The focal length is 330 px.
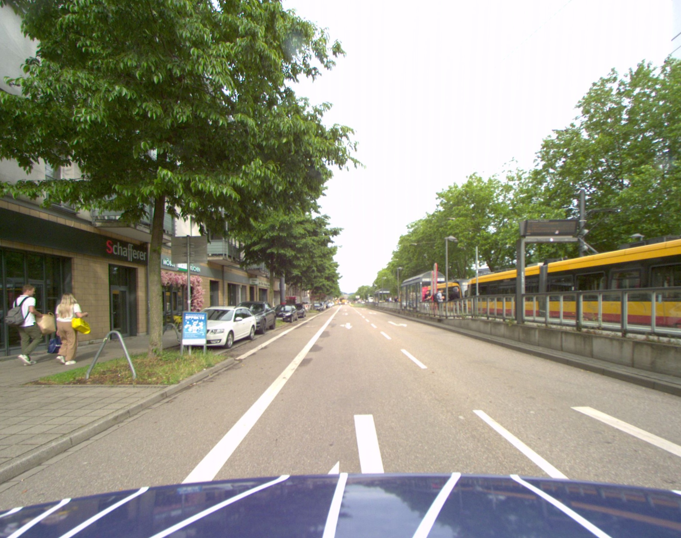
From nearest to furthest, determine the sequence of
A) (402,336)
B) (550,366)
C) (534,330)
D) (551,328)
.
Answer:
(550,366), (551,328), (534,330), (402,336)

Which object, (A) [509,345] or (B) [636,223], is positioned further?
(B) [636,223]

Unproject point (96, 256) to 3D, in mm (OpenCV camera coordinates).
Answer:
(-8684, -387, 12121)

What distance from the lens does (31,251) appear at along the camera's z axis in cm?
973

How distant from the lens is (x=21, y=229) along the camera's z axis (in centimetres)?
931

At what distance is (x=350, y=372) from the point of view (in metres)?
7.72

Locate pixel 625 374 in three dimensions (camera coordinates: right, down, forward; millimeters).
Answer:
(5308, 1965, 5929)

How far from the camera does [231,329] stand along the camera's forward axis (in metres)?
11.9

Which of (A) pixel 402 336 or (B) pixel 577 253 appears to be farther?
(B) pixel 577 253

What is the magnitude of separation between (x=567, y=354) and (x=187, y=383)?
8583 millimetres

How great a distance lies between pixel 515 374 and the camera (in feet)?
22.5

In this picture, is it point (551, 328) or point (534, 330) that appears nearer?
point (551, 328)

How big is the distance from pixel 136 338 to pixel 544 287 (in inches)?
824

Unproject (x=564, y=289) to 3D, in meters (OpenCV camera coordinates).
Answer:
(13.60, 1.29, 20.00)

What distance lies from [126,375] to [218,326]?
5.24 meters

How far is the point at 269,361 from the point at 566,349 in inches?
306

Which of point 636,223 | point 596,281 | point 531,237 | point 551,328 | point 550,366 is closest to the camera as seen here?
point 550,366

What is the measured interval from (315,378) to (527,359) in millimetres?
5462

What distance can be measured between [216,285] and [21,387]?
1782 cm

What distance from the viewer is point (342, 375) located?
751cm

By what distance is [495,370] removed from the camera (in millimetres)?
7321

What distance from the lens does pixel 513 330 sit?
33.5 feet

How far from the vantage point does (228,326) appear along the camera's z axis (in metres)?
11.9
